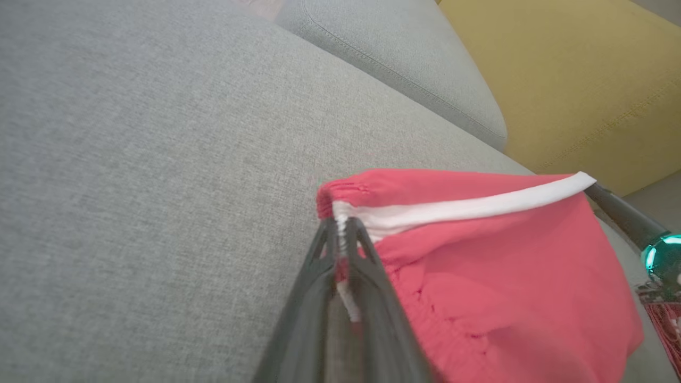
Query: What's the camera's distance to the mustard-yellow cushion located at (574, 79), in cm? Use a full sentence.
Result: Seen from the camera, the mustard-yellow cushion located at (574, 79) lies at a depth of 55.6 cm.
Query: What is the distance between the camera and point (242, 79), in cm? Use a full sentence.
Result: Point (242, 79) lies at roughly 18.4 cm from the camera.
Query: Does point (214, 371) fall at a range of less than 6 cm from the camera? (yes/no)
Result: No
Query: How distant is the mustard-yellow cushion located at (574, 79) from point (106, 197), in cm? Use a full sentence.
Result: As the crow flies, point (106, 197) to the mustard-yellow cushion located at (574, 79) is 81.5 cm.
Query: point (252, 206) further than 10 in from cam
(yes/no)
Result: No
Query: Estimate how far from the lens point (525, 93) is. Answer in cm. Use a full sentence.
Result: The range from the camera to point (525, 93) is 65.6 cm.
